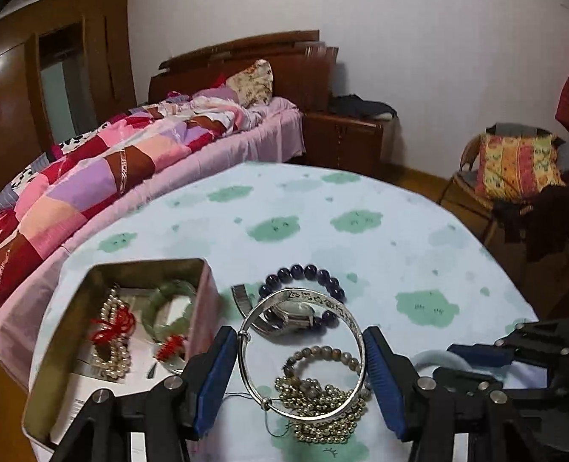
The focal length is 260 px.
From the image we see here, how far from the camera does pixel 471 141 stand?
0.95 m

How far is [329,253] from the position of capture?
0.29 metres

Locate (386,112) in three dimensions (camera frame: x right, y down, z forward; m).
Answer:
(0.622, -0.770, 1.449)

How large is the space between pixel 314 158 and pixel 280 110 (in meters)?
0.39

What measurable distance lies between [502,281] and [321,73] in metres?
1.67

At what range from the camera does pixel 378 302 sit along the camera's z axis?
23.2cm

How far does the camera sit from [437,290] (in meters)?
0.23

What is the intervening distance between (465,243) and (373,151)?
1.30m

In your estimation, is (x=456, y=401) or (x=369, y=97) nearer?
(x=456, y=401)

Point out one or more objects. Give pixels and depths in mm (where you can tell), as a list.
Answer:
- tabletop (380,192): 383 mm
- tin (66,353)

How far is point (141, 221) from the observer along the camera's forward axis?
1.196 ft

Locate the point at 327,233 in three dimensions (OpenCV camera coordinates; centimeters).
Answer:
(5.3, 0.3, 31.9)

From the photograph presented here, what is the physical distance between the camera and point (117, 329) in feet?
0.66

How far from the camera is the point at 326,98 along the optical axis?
1.55 m

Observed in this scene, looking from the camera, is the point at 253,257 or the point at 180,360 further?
the point at 253,257

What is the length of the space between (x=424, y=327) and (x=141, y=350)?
10.28 inches

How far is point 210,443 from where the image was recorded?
0.437 feet

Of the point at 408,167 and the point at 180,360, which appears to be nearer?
the point at 180,360
